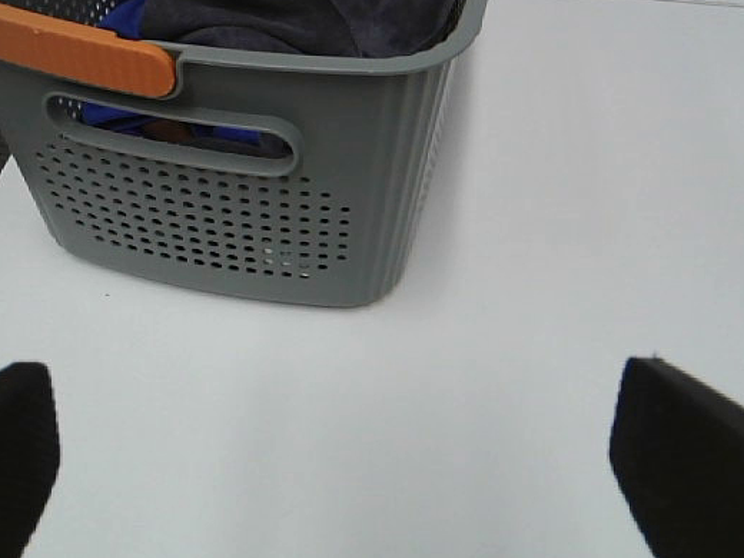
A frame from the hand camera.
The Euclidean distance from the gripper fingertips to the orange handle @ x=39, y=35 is 23.5 cm.
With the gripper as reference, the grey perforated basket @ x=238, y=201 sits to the left.
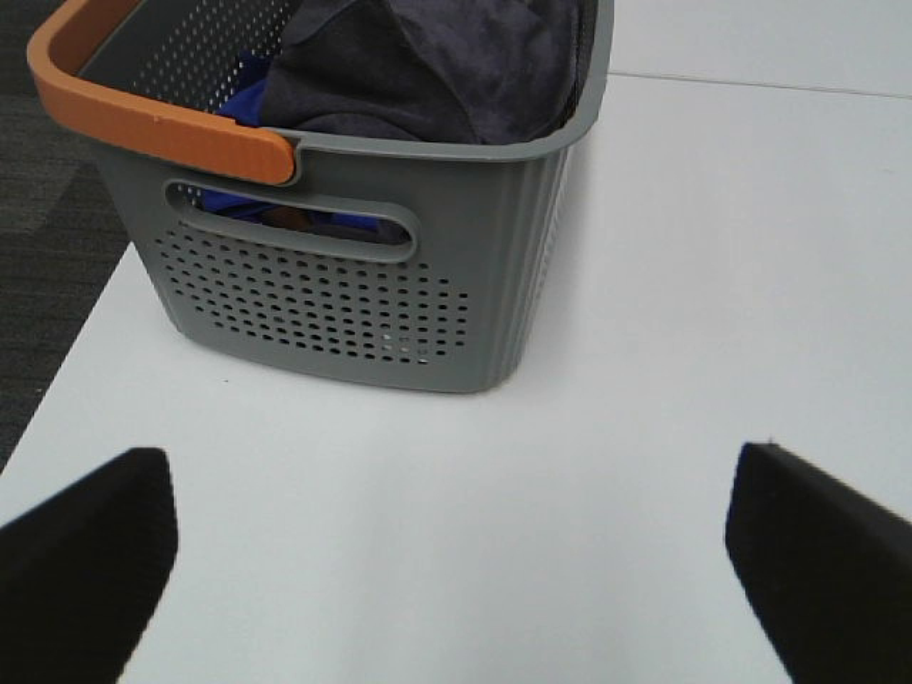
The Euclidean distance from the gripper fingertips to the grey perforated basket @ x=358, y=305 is 25.7 cm.
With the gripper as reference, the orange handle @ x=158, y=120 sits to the left.
